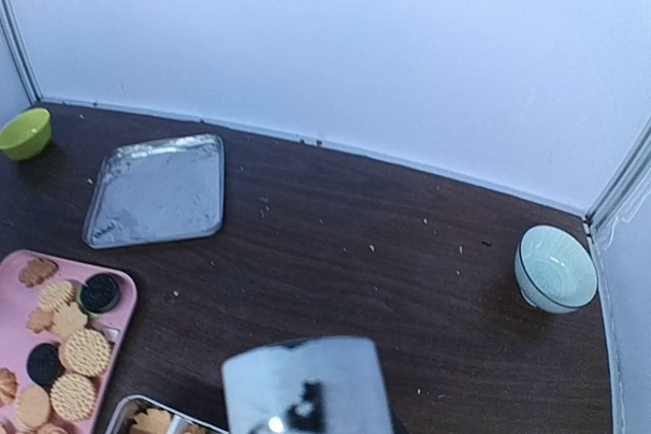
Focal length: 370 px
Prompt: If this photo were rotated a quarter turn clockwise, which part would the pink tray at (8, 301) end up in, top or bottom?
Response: top

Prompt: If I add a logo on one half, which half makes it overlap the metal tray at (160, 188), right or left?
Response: left

